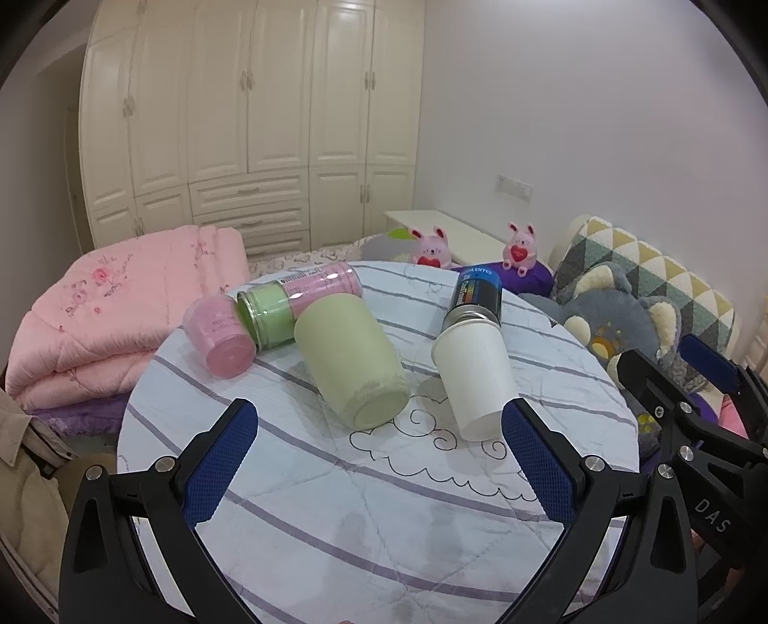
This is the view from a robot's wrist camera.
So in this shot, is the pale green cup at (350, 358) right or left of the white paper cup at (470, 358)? Left
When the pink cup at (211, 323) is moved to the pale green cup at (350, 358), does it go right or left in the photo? Right
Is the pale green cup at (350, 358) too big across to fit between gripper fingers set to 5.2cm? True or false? True
